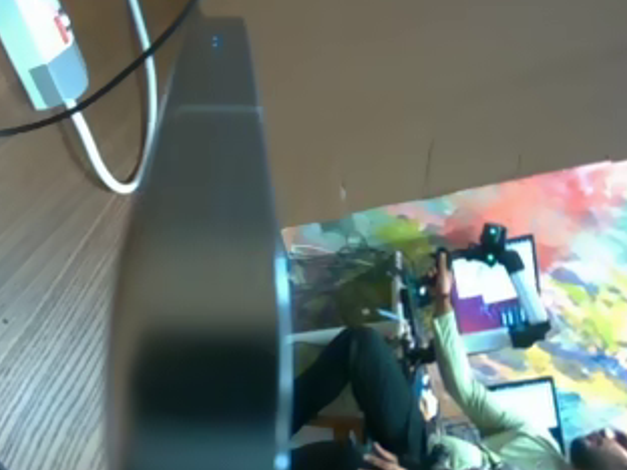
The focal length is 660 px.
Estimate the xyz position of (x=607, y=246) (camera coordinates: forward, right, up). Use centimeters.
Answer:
(252.9, 104.5, -4.3)

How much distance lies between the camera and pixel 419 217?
8.314 ft

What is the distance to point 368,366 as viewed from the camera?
1.896 m

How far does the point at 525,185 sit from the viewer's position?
244.3cm

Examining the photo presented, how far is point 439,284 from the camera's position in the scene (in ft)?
8.134

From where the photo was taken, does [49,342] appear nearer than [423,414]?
Yes

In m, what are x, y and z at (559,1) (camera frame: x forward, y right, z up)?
(0.772, 0.265, 0.257)

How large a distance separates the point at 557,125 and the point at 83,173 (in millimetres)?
602

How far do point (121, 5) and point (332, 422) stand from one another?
1579mm

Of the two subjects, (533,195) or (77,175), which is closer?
(77,175)

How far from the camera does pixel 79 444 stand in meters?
0.416

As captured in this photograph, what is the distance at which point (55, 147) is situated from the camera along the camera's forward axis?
0.447 m

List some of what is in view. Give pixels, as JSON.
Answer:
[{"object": "phone", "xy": [201, 280]}]

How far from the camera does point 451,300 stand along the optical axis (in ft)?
8.333

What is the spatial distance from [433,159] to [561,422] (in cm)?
235.9

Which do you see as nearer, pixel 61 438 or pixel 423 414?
pixel 61 438

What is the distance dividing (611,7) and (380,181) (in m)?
0.320

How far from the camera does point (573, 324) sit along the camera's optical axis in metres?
2.696
